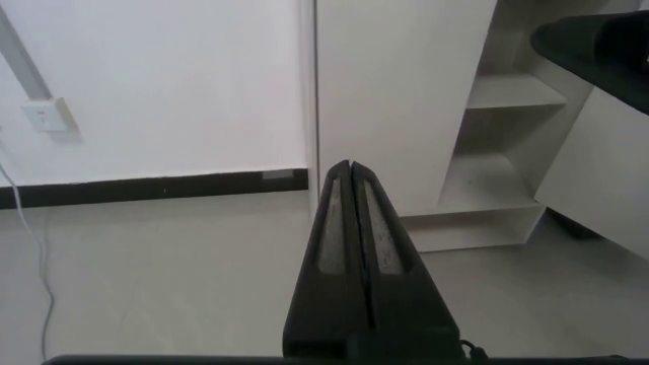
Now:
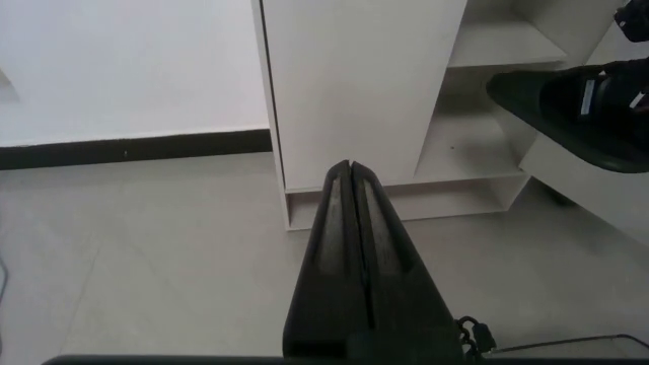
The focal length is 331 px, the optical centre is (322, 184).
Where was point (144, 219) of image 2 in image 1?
[182, 250]
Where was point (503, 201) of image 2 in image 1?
[520, 233]
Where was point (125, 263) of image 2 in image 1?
[164, 291]
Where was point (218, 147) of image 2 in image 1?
[251, 185]
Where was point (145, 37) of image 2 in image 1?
[199, 87]
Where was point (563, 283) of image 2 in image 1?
[588, 311]
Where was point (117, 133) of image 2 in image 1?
[161, 171]
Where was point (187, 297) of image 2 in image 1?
[224, 324]
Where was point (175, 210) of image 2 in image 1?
[212, 242]
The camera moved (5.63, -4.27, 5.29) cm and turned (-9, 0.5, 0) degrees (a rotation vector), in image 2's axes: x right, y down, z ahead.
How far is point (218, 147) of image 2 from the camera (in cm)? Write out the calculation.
Match in image 1: (251, 185)
Lens distortion: small
Corrected for the turn = (251, 185) rotated by (9, -0.5, 0) degrees = (247, 133)
Shift in x = 247 − 218 = 29 px
Pixels from centre = 247 − 322 = -75 px
Depth = (focal length × move right − pixels from centre × move ahead) ÷ shift = (331 × 5.63 − (-75) × 5.29) ÷ 29 = (1863.53 − (-396.75)) ÷ 29 = 2260.28 ÷ 29 = 77.9 cm
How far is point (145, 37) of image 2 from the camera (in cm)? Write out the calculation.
Match in image 1: (199, 87)
Lens distortion: small
Corrected for the turn = (199, 87) rotated by (9, -0.5, 0) degrees = (188, 27)
Shift in x = 188 − 145 = 43 px
Pixels from centre = 188 − 322 = -134 px
Depth = (focal length × move right − pixels from centre × move ahead) ÷ shift = (331 × 5.63 − (-134) × 5.29) ÷ 43 = (1863.53 − (-708.86)) ÷ 43 = 2572.39 ÷ 43 = 59.8 cm
